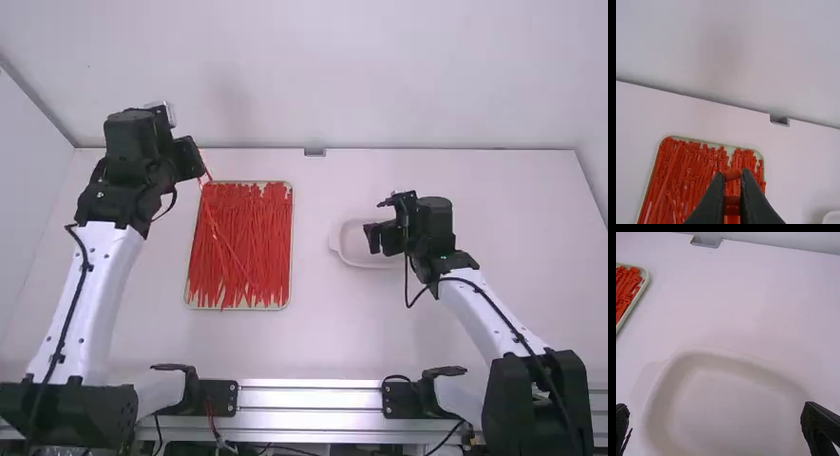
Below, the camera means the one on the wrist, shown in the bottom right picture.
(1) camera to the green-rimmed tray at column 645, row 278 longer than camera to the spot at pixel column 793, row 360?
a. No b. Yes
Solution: b.
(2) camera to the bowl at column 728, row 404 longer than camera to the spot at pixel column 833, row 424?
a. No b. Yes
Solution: b.
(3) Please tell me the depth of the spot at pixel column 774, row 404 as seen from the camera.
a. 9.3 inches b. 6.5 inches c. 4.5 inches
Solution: a.
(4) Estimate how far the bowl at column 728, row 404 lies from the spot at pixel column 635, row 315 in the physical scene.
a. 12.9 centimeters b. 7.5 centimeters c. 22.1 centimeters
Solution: c.
